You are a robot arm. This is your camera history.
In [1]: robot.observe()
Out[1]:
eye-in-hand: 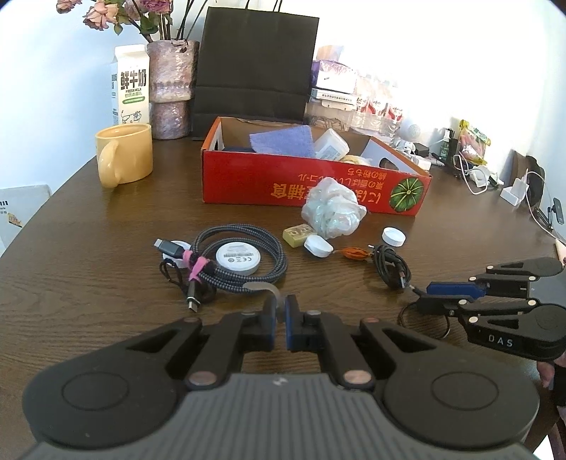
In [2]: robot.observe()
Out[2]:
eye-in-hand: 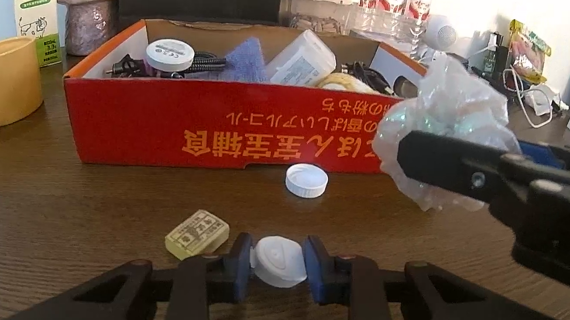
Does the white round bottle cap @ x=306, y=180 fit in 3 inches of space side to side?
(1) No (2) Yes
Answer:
(2)
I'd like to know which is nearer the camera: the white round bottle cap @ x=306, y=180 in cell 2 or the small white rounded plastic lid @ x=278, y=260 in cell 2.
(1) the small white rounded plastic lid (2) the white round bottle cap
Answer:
(1)
